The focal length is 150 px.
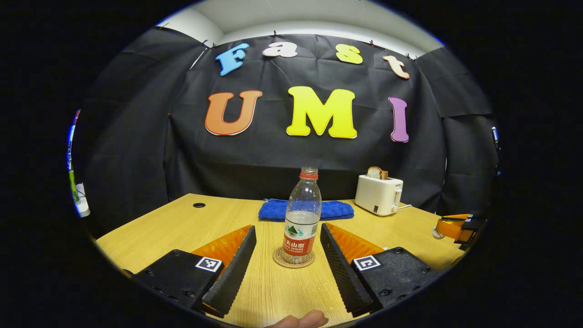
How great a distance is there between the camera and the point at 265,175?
2.006 feet

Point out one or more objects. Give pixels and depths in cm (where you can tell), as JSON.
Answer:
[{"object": "round coaster", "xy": [294, 263], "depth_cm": 21.3}, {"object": "clear water bottle", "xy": [301, 214]}]

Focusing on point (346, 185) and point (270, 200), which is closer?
point (270, 200)

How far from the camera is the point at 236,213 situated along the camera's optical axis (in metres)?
0.456

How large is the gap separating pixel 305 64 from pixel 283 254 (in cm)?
93.0

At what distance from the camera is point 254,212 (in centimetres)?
48.1

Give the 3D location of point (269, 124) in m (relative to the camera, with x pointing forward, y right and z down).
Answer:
(0.613, -0.092, -0.214)

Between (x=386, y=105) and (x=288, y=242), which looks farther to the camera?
(x=386, y=105)

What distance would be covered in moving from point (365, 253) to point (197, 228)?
404 millimetres

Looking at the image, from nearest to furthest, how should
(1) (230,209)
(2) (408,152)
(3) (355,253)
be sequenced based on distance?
(3) (355,253) → (1) (230,209) → (2) (408,152)

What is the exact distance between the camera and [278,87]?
0.619 m

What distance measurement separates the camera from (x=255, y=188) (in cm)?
62.5

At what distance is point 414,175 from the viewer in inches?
23.99

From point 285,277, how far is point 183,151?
74.5 cm

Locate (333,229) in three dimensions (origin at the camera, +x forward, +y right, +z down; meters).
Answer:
(0.124, 0.041, 0.068)

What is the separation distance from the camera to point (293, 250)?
21.3 cm

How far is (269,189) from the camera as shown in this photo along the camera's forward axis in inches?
24.58

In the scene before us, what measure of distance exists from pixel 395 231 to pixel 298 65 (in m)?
0.941
